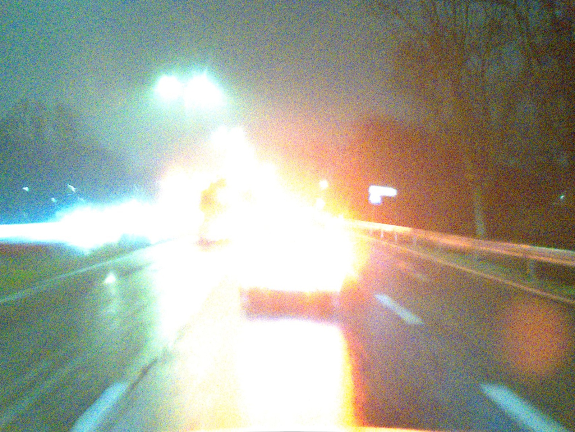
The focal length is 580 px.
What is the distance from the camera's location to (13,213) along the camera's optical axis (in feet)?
42.1

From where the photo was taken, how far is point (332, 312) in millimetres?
9080

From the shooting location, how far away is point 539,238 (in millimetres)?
20622

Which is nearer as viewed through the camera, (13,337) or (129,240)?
(13,337)

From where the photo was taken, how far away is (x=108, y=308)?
907cm

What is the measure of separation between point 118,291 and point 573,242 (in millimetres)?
15230

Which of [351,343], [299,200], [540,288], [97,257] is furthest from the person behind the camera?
[97,257]

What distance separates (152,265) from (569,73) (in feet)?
46.8

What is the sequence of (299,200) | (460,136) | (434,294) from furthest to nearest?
(460,136)
(434,294)
(299,200)

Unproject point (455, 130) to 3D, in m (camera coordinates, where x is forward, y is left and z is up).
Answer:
(20.31, -5.91, 2.87)

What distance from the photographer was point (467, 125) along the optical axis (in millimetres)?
20837

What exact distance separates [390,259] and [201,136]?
628 inches

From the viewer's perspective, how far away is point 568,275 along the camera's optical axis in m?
15.4

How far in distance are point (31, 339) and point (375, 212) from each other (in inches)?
1343

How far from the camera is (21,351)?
20.7 ft

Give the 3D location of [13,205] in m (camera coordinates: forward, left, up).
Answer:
(12.80, 6.04, 0.23)

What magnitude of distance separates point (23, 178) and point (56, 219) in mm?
42164

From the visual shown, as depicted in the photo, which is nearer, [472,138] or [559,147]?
[472,138]

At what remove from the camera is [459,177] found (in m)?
20.9

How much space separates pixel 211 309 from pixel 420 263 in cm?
1051

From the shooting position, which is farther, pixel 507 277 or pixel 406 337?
pixel 507 277

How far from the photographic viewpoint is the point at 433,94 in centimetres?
1758

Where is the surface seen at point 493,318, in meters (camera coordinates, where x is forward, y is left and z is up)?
(8.80, -3.12, -1.48)
